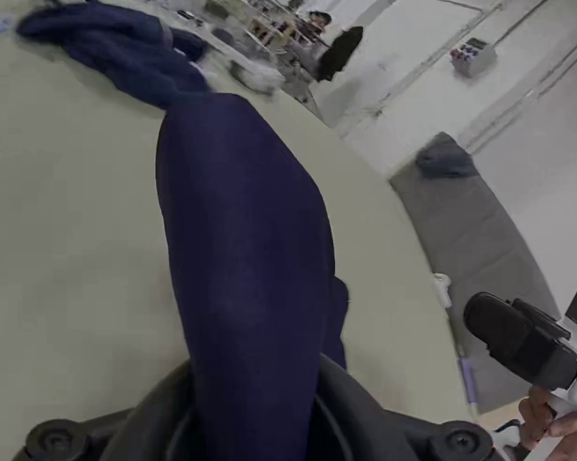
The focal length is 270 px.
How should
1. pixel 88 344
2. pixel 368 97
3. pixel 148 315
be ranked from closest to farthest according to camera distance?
pixel 88 344 → pixel 148 315 → pixel 368 97

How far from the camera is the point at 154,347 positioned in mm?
180

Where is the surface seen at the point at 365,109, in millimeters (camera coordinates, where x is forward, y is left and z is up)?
(2673, -869, 1310)

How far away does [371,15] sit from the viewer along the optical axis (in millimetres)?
3346

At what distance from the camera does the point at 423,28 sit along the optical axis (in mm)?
2312

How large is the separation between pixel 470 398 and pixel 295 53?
326.7 centimetres

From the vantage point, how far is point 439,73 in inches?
78.60

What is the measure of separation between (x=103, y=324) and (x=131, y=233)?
0.090 m

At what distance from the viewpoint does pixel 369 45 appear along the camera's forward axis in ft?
10.071

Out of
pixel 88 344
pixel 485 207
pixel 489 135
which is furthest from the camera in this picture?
pixel 489 135

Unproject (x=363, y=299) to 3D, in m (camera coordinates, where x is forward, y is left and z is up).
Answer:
(0.449, -0.131, -0.120)

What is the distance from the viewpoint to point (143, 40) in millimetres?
321

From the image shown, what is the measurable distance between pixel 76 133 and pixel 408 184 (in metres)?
1.263

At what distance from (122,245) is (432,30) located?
11.548ft

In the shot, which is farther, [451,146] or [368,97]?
[368,97]

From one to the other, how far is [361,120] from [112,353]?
2973 mm

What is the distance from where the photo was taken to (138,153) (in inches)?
10.49

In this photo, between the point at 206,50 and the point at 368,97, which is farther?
the point at 368,97

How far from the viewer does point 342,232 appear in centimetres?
53.2

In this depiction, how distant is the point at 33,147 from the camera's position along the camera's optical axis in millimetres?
168

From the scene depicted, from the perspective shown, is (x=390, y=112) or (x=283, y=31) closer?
(x=390, y=112)

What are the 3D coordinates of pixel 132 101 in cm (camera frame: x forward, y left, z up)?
(30.1, 21.4, 18.1)

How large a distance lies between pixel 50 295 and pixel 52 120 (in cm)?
19.6
